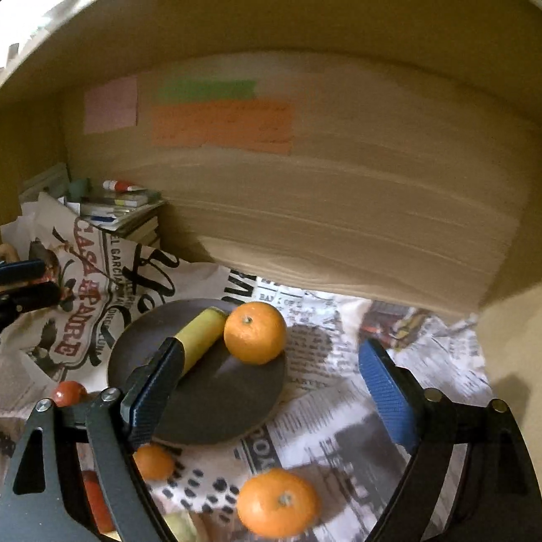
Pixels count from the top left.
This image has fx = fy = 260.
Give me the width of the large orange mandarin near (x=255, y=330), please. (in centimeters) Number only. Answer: 6
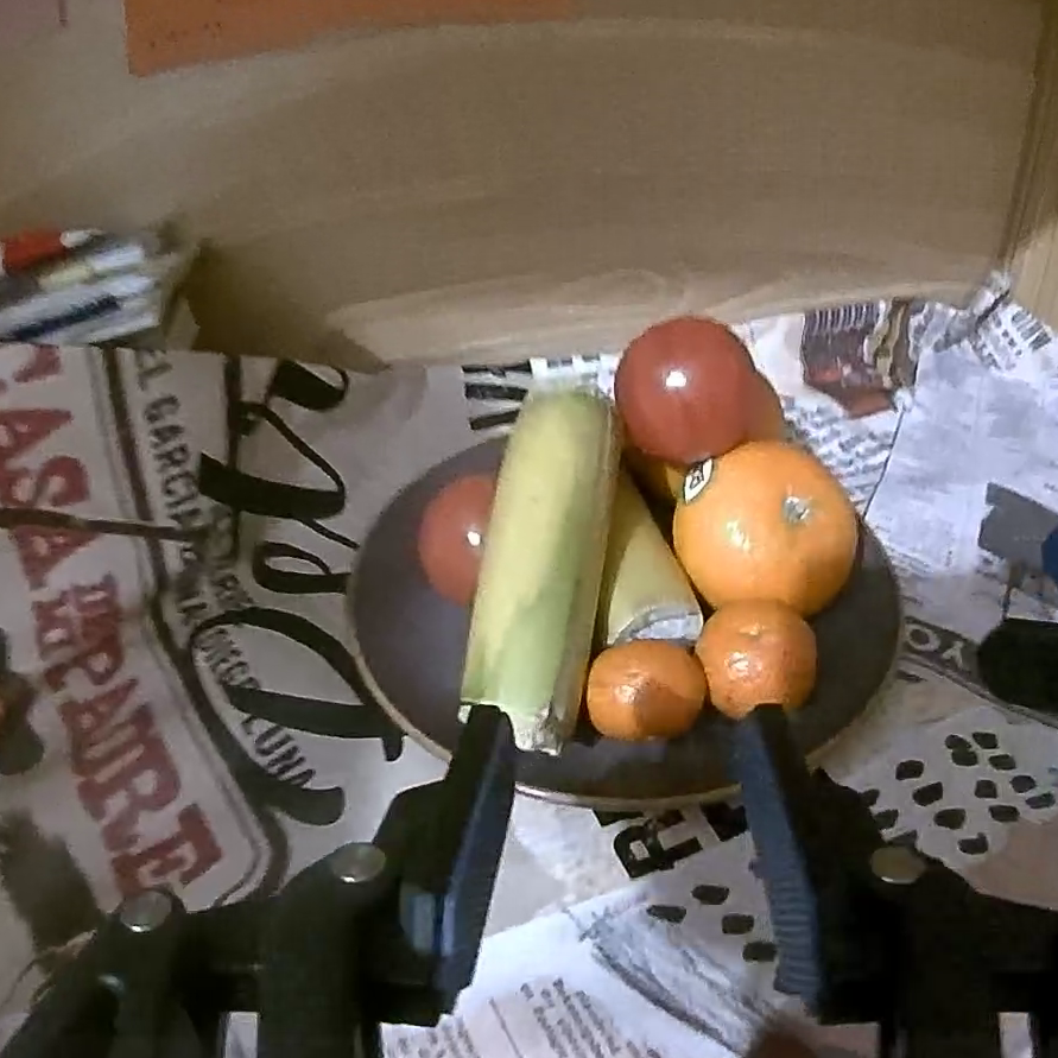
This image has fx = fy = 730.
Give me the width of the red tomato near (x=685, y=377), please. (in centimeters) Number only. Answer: 4
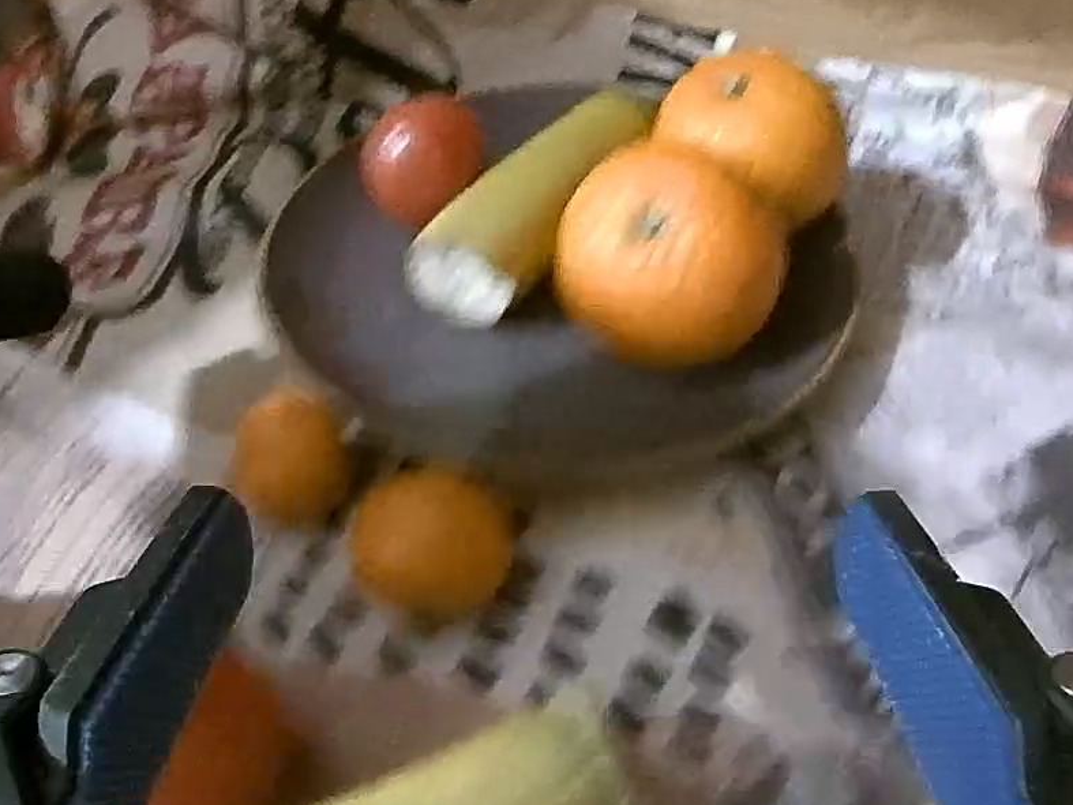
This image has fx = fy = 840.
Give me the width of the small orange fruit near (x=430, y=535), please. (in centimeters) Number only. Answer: 4
